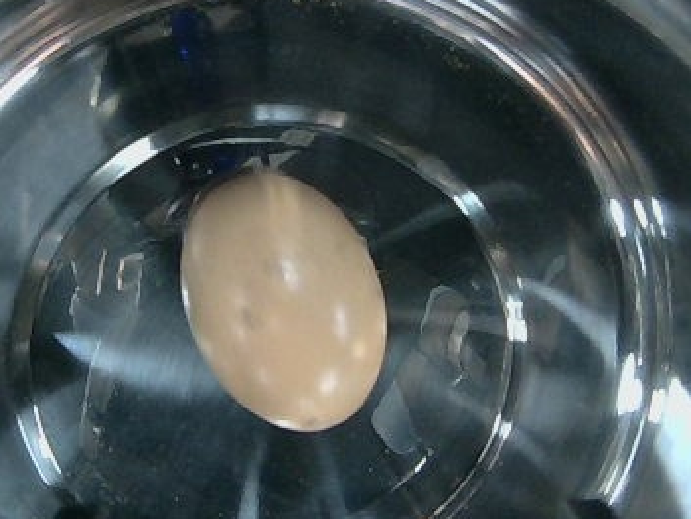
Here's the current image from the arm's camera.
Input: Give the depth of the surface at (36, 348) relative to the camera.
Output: Looks like 23.1 cm.
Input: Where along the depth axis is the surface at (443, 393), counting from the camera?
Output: Approximately 25.3 cm.
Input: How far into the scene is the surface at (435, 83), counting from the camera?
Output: The depth is 22.0 cm.
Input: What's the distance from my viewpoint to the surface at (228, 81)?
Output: Around 21.7 cm.
